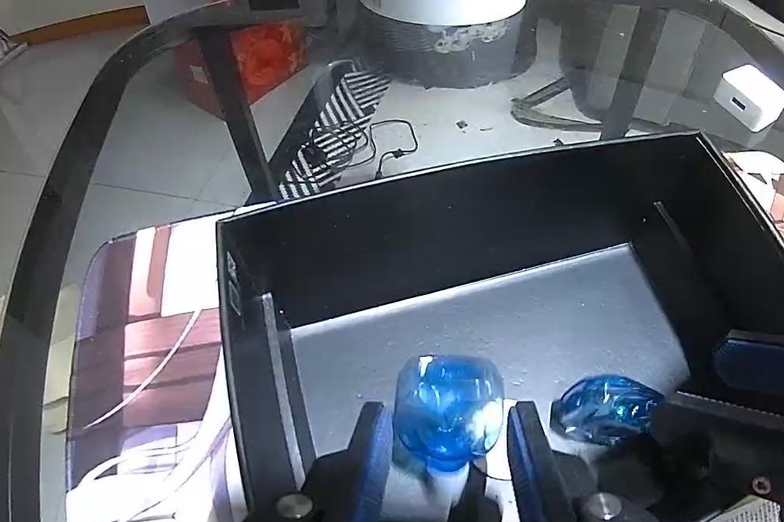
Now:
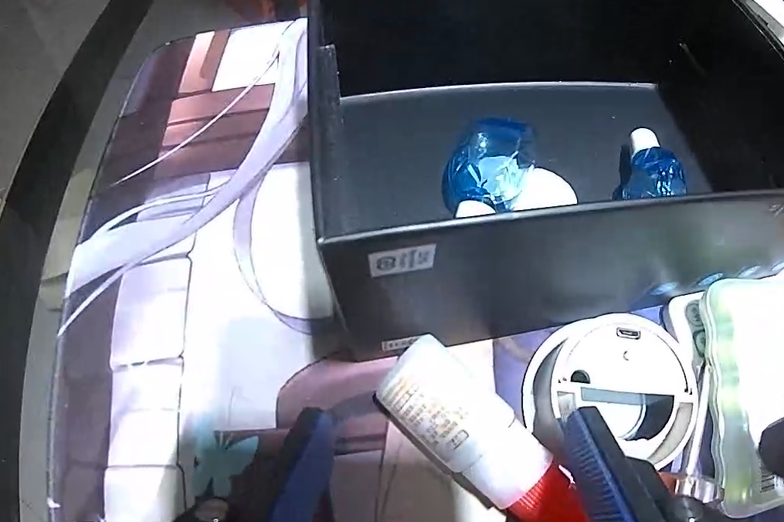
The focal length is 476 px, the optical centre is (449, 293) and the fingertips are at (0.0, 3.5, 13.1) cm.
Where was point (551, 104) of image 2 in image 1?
[515, 303]
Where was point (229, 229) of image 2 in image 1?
[207, 490]
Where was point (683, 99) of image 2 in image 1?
[657, 261]
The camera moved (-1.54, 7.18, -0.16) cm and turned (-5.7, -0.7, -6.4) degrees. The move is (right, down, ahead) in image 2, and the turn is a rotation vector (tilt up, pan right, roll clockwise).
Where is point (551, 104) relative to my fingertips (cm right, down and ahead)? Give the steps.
Match in image 1: (515, 303)
Lens distortion: too large to triangulate
Depth by eye ≈ 19.6 cm
Right of the camera ≈ 4.5 cm
Down from the camera ≈ -8.4 cm
Offset = (right, down, depth) - fingertips = (4.5, -8.4, 19.6) - (0.0, 3.5, 13.1) = (4.5, -11.9, 6.5) cm
Is that point where the fingertips would close? no
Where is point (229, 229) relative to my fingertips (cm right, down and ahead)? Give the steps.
Match in image 1: (207, 490)
Lens distortion: too large to triangulate
Depth by eye ≈ 16.0 cm
Right of the camera ≈ -8.1 cm
Down from the camera ≈ -2.3 cm
Offset = (right, down, depth) - fingertips = (-8.1, -2.3, 16.0) - (0.0, 3.5, 13.1) = (-8.1, -5.8, 2.9) cm
Is that point where the fingertips would close? no
